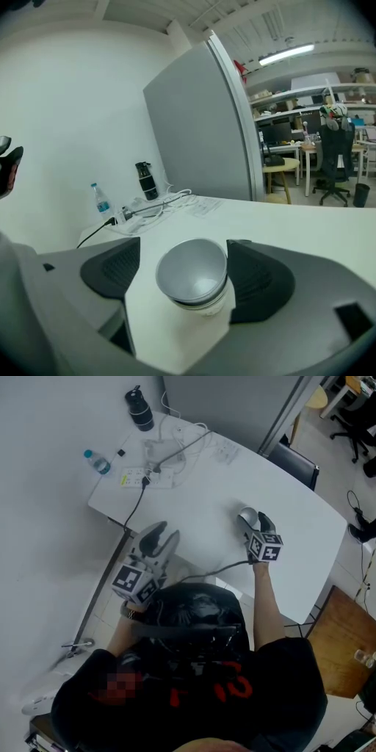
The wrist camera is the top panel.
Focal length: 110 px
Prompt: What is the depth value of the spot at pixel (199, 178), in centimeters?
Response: 60.1 cm

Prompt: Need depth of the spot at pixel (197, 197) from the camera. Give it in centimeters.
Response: 54.3 cm

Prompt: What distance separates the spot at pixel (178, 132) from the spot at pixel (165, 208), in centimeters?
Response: 41.0 cm

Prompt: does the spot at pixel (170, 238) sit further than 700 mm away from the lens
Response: no

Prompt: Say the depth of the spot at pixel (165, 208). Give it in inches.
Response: 19.8 in

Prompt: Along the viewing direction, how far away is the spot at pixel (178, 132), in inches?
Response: 22.0 in

